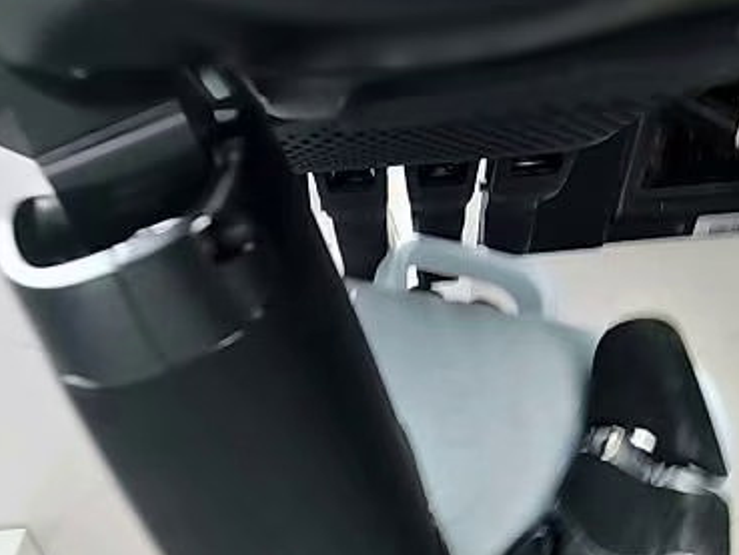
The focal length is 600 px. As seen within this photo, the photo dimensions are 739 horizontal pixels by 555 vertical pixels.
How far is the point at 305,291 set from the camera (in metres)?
0.07

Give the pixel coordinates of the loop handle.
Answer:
(467,265)

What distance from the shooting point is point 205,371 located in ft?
0.21

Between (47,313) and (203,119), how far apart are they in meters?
0.03

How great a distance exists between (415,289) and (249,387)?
0.296ft

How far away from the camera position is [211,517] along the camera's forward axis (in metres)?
0.07

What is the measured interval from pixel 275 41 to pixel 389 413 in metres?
0.05

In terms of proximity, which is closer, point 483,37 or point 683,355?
point 483,37

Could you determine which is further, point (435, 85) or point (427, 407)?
point (427, 407)

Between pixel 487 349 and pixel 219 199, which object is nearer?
pixel 219 199

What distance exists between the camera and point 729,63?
0.06 m

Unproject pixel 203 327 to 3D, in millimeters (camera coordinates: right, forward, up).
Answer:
(-18, 63, -5)

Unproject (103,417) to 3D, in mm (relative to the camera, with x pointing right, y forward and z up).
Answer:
(-30, 66, -16)

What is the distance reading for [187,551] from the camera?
0.07m

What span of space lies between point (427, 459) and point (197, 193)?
0.08 m

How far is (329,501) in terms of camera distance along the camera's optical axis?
0.239 ft

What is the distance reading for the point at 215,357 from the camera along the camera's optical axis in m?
0.06

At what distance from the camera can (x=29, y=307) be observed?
6.2 centimetres
